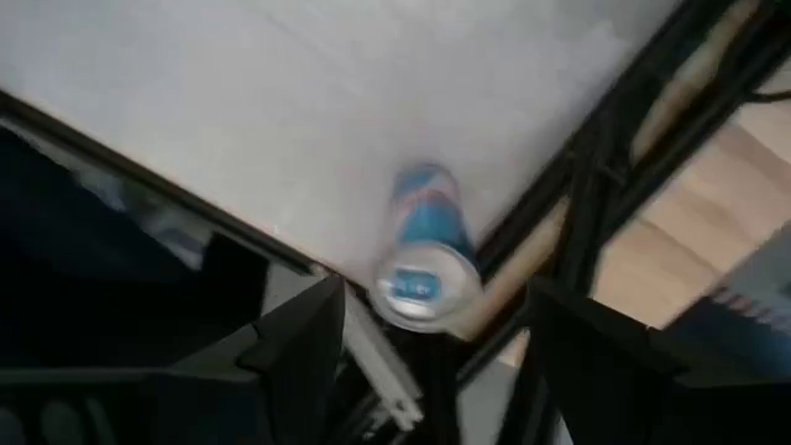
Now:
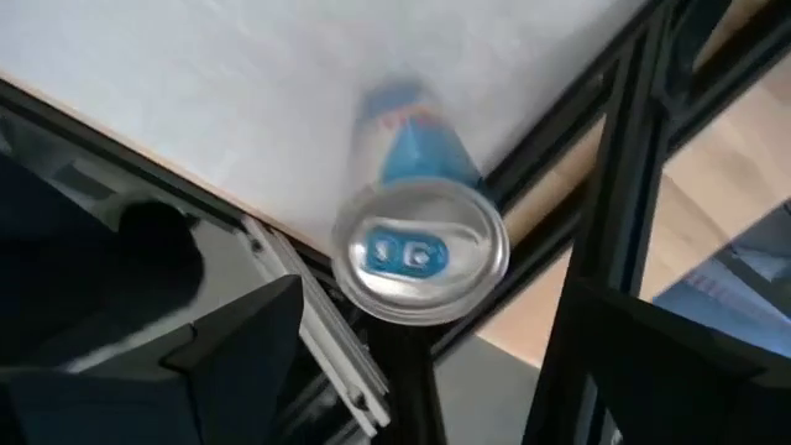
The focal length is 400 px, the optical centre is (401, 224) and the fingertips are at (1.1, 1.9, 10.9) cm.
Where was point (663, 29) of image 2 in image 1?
[608, 121]
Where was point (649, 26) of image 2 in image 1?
[601, 121]
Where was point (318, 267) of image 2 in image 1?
[365, 301]
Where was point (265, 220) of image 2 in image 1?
[328, 266]
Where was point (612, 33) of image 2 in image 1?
[576, 127]
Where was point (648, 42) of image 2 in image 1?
[599, 133]
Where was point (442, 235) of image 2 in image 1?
[437, 275]
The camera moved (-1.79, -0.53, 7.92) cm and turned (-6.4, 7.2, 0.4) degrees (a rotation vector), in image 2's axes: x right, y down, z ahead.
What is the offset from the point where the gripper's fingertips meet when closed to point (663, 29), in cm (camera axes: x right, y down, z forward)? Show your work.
In image 1: (608, 121)
Lens distortion: small
Without the rotation = (608, 121) rotated by (6.4, -7.2, -0.4) degrees = (553, 78)
Shift in x = 553 - 663 = -110 px
Pixels from centre = 553 - 401 = 152 px
Depth = (focal length × move right - pixels from centre × move ahead) / shift = (400 × (-1.79) - 152 × 7.92) / (-110) = (-716 - 1203.84) / (-110) = -1919.84 / (-110) = 17.5 cm
Right of the camera ≈ 11.6 cm
Down from the camera ≈ -8.7 cm
Offset = (right, down, depth) - fingertips = (11.6, -8.7, 17.5) - (1.1, 1.9, 10.9) = (10.5, -10.6, 6.6) cm
Between the fingers? no
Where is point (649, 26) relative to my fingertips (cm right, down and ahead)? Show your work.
In image 1: (601, 121)
Lens distortion: small
Without the rotation = (601, 121) rotated by (6.4, -7.2, -0.4) degrees = (546, 77)
Shift in x = 546 - 649 = -103 px
Pixels from centre = 546 - 401 = 145 px
Depth = (focal length × move right - pixels from centre × move ahead) / shift = (400 × (-1.79) - 145 × 7.92) / (-103) = (-716 - 1148.4) / (-103) = -1864.4 / (-103) = 18.1 cm
Right of the camera = (x - centre x) × depth / focal length = (649 - 401) × 18.1 / 400 = 11.2 cm
Down from the camera = (y - centre y) × depth / focal length = (26 - 224) × 18.1 / 400 = -9.0 cm
Offset = (right, down, depth) - fingertips = (11.2, -9.0, 18.1) - (1.1, 1.9, 10.9) = (10.1, -10.9, 7.2) cm
Between the fingers? no
